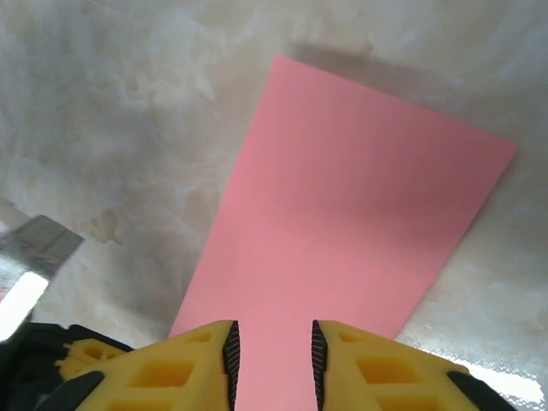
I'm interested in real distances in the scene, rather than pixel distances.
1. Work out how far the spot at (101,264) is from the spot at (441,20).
0.273 metres
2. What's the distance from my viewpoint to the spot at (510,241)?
0.111 metres
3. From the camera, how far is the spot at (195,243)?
0.201 metres
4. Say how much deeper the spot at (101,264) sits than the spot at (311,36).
0.126 metres
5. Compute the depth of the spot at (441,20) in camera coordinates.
0.115 metres
